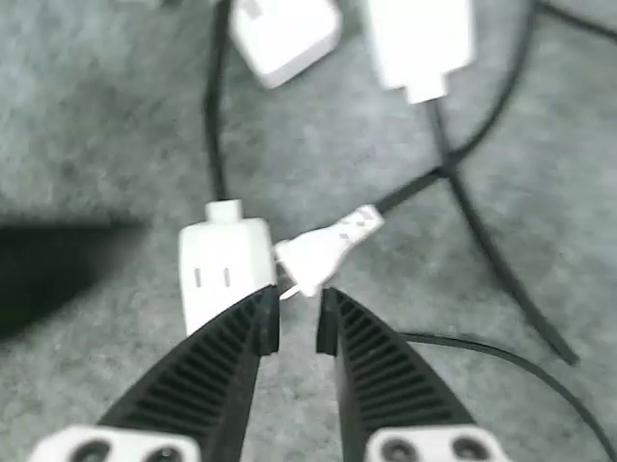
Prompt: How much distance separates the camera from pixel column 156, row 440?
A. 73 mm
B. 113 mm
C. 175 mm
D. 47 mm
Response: A

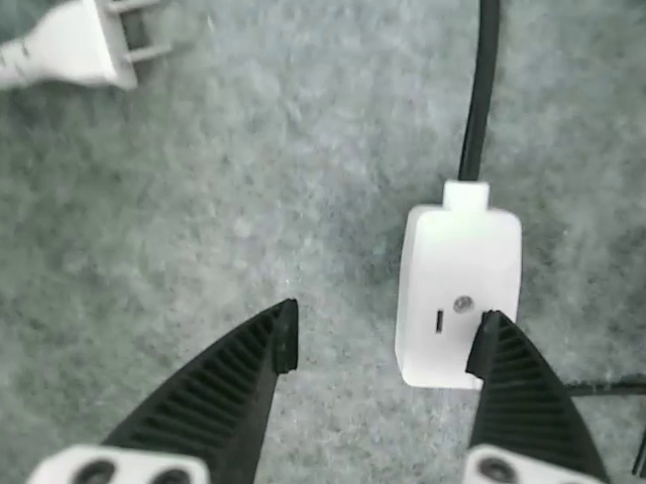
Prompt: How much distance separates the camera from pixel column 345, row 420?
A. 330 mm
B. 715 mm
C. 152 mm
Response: C

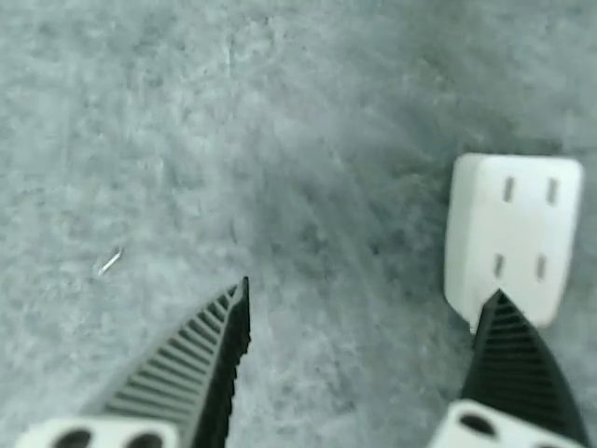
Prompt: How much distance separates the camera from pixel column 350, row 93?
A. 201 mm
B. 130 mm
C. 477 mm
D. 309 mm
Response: B

